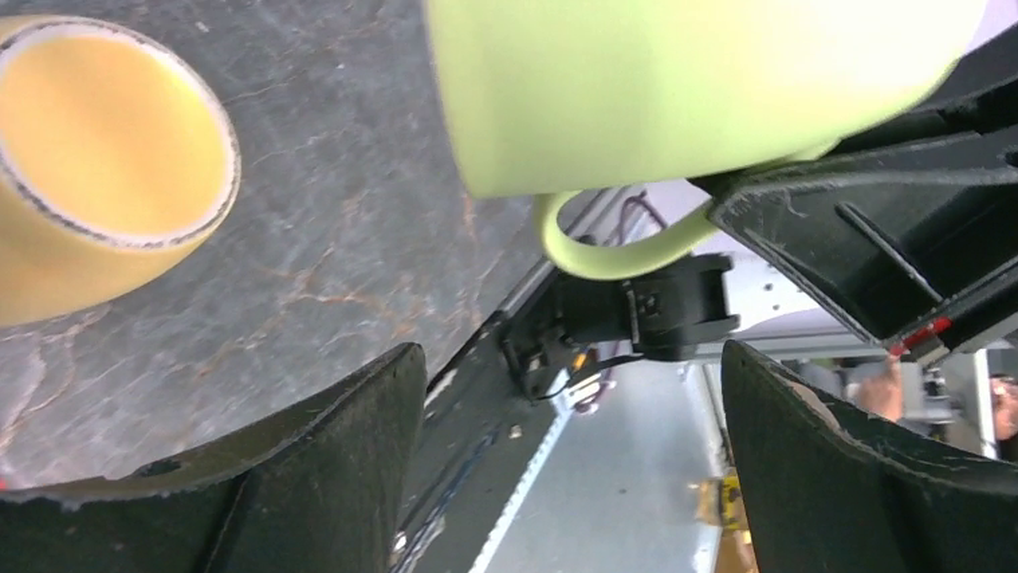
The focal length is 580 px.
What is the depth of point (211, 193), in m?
0.157
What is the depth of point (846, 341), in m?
0.748
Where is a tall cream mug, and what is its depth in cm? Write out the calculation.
Pixel: (120, 161)
Endpoints: (119, 27), (119, 294)
Size in the image = 294 - 27 = 267 px
True size ≈ 6.8 cm
Depth = focal length · true size / size in the image = 580 · 6.8 / 267 = 14.8 cm
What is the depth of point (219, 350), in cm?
25.5
